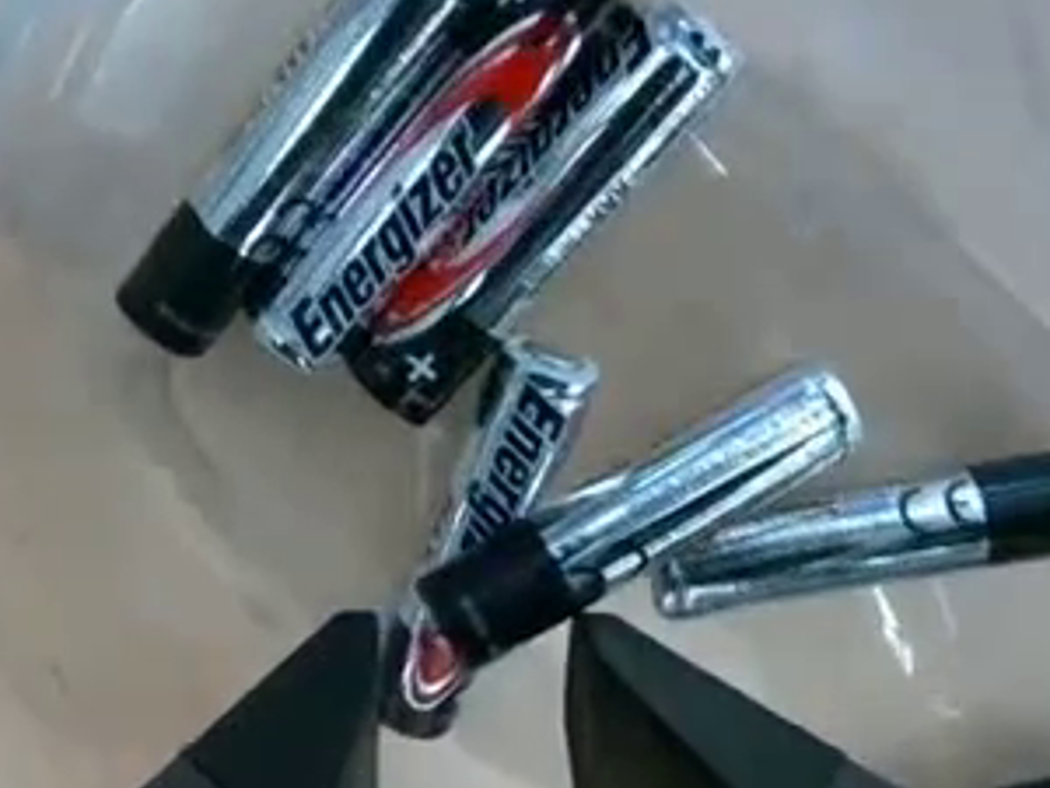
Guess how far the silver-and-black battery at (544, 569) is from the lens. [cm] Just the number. 11.1
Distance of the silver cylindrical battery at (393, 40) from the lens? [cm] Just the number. 10.0
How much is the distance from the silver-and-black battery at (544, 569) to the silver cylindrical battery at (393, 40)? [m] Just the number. 0.051
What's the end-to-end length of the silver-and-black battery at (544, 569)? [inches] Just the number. 1.8
